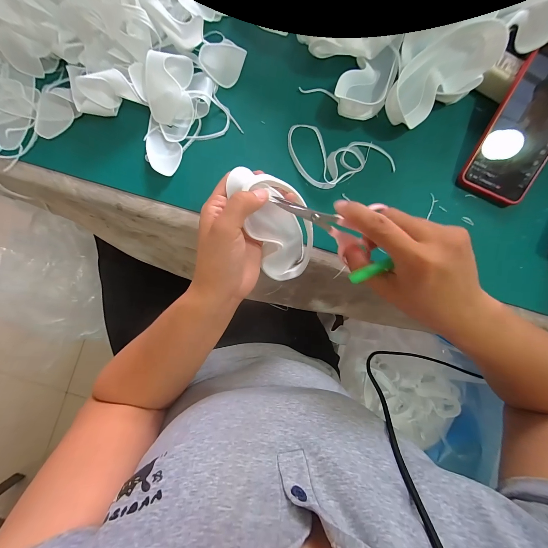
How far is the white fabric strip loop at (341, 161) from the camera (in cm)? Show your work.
Opposite edges: (286, 140), (395, 171)
Real size: about 14.2 cm
Size in pixels = sqrt((395 - 286)^2 + (171 - 140)^2) = 113 px
Focal length: about 250 px
Distance = focal length * real size / size in pixels = 250 * 14.2 / 113 = 31.4 cm
